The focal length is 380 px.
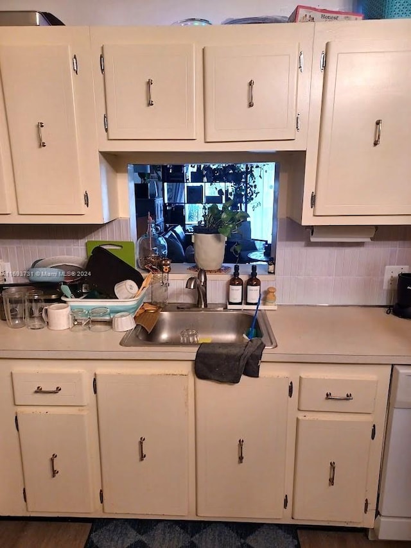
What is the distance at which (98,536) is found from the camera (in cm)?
159

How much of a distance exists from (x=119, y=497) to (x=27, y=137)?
151 cm

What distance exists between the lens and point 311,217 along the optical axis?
1.56 m

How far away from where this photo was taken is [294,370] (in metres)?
1.42

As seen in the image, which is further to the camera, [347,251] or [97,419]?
[347,251]

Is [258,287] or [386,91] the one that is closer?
[386,91]

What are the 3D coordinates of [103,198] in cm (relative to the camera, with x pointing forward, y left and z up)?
(161, 44, 32)

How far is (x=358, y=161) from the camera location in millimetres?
1482

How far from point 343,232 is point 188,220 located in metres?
1.89

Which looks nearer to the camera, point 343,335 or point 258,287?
point 343,335

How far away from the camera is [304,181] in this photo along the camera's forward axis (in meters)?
1.53

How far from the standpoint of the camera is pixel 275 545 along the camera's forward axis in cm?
155

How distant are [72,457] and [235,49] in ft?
5.60

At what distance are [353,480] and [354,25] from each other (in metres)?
1.73

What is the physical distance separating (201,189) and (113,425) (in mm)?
2195

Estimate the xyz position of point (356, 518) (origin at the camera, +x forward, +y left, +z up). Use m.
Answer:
(1.53, -0.61, -0.99)

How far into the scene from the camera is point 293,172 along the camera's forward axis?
5.90 ft

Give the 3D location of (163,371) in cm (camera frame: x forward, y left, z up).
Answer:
(144, 16, -37)

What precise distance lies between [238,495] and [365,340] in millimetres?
806

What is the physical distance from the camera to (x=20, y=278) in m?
1.95

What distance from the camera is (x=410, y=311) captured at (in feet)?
5.58
